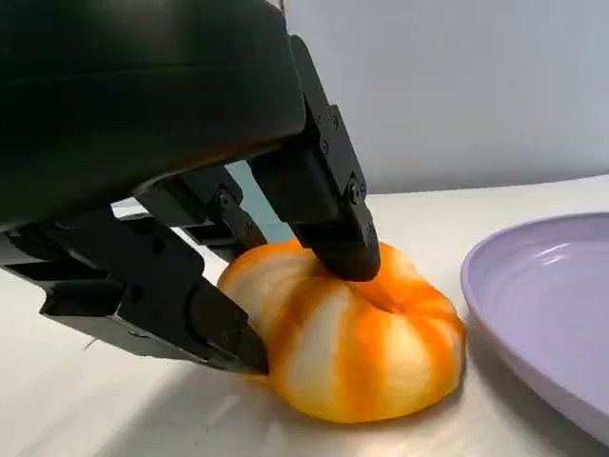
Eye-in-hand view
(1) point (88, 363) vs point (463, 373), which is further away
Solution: Point (88, 363)
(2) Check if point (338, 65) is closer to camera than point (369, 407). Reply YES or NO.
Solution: NO
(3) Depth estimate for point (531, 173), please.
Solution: 44 cm
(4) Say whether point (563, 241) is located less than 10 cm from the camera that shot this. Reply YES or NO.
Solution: NO
